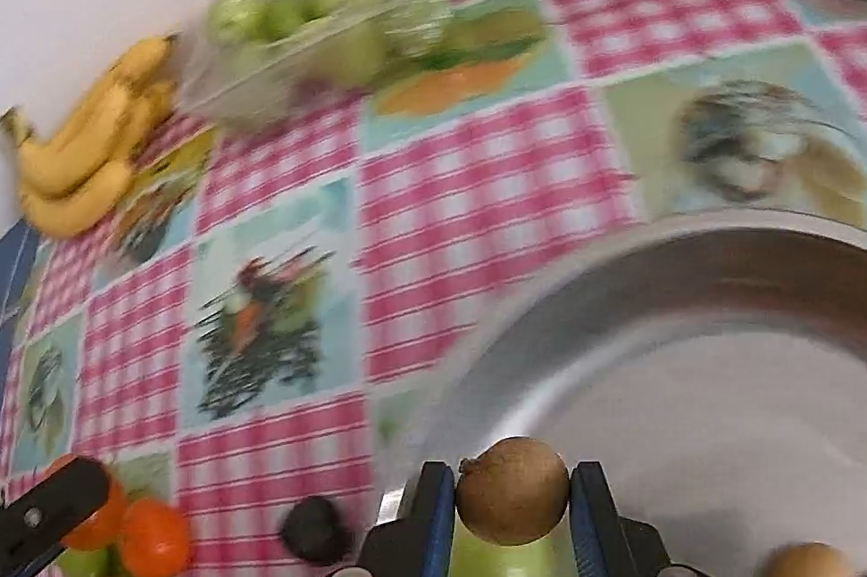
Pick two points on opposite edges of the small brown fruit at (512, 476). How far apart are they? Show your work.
Physical span ~ 2.5 cm
Opposite edges: (512, 437), (512, 546)
Apparent span = 546 - 437 = 109 px
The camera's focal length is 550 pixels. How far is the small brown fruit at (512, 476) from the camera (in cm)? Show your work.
Depth = focal length * physical span / apparent span = 550 * 2.5 / 109 = 12.6 cm
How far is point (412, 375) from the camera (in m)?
0.21
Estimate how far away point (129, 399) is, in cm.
26.9
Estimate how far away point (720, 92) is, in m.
0.22
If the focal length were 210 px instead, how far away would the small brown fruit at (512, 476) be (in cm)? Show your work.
Depth = focal length * physical span / apparent span = 210 * 2.5 / 109 = 4.8 cm
